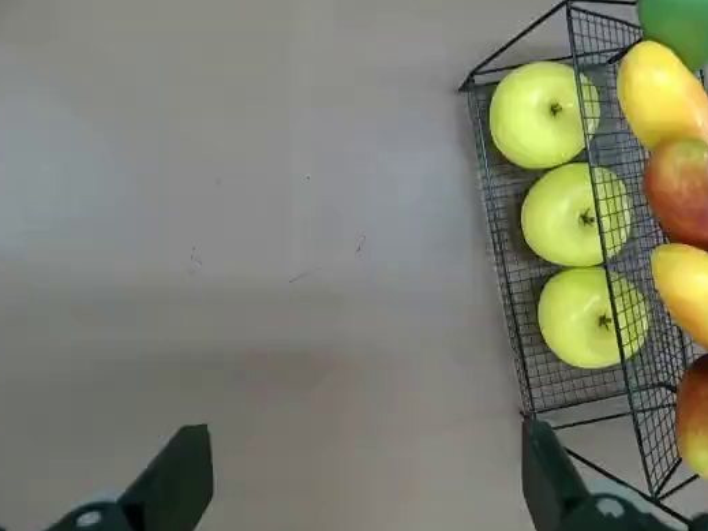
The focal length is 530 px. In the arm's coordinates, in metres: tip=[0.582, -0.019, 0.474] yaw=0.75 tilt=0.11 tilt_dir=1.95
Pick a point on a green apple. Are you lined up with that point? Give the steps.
Green apple: at (579, 321)
Going straight down, the gripper lands at: (377, 283)
Gap right in the picture ≈ 0.206 m
Gap up in the picture ≈ -0.032 m
Picture right, in the arm's axes = (cos(yaw), sin(yaw)) = (cos(0.75), sin(0.75)) = (0.732, 0.682)
Picture up, in the arm's axes = (-sin(yaw), cos(yaw)) = (-0.682, 0.732)
Move = gap right × picture right + gap up × picture up = 0.206 × (0.732, 0.682) + (-0.032) × (-0.682, 0.732) = (0.173, 0.117) m
Target = tip + move = (0.582, -0.019) + (0.173, 0.117) = (0.755, 0.098) m
Length of the move = √(0.173² + 0.117²) = 0.209 m
Lined up (within 0.02 m)? 0.209 ≥ 0.02, so no
